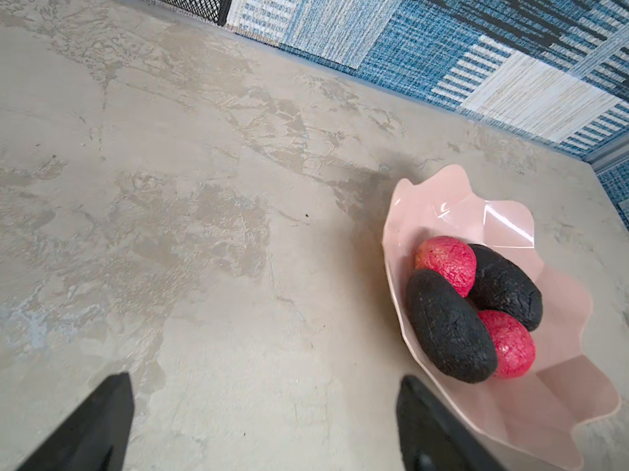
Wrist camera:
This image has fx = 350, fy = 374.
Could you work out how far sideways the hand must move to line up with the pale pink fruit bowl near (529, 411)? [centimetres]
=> 24.5cm right
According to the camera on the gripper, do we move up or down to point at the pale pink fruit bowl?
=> down
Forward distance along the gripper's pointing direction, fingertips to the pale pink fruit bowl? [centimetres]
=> 14.0cm
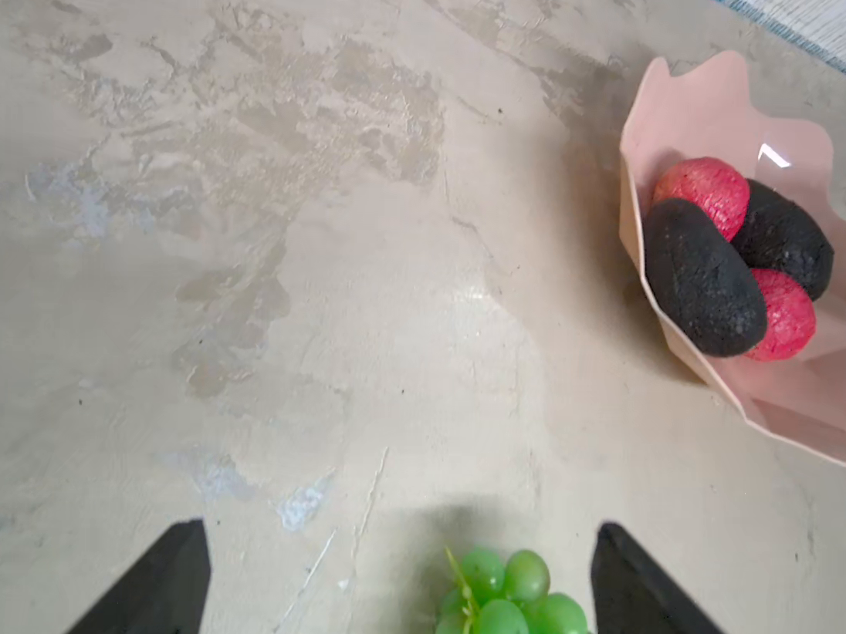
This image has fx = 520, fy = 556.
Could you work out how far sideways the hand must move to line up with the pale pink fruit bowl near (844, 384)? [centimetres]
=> 30.4cm right
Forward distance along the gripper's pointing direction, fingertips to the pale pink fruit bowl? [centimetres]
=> 21.0cm
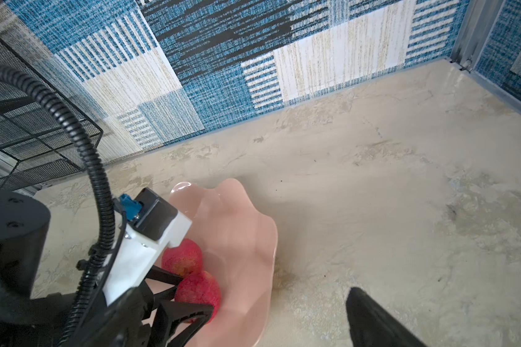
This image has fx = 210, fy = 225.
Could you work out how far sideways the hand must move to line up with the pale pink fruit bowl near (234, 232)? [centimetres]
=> 1.2cm left
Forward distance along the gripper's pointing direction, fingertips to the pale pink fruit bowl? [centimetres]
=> 18.7cm
